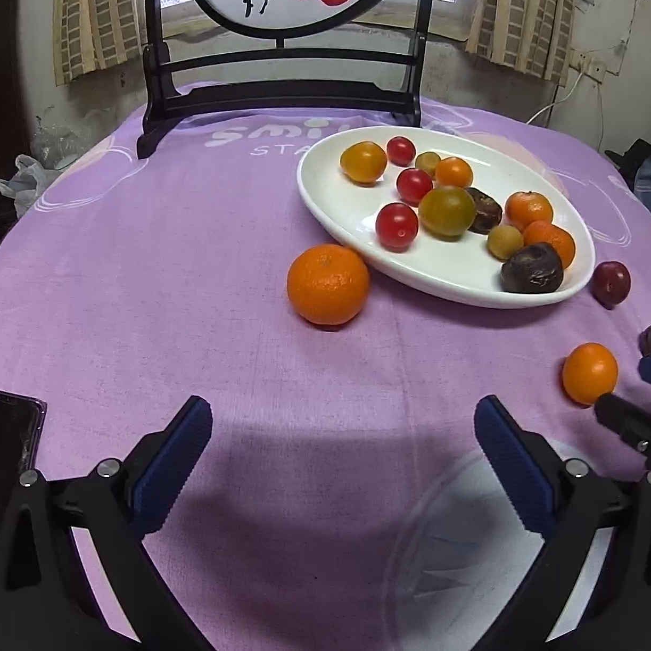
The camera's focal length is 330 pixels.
Which lies at a shorter distance from the camera: the mandarin or the dark red fruit at (610, 282)? Reply in plain English.
Answer: The mandarin is closer.
I'm about to grab the mandarin. How wide is it? Measure in centimetres. Roughly is fine. Reply in plain English.
Answer: 4 centimetres wide.
Please give distance of the white plate at (454, 289) from the mandarin at (328, 284). Measure in centimetres. Roughly is fine. Reply in plain English.
Answer: Just about 7 centimetres.
What's the distance to the smooth orange fruit at (588, 373) from the camera position? Measure in centimetres. Roughly is fine. Reply in plain English.
Answer: Somewhere near 14 centimetres.
I'd like the distance from the camera to the white plate. Measure in centimetres. Roughly is fine. Reply in plain English.
Answer: The depth is 16 centimetres.
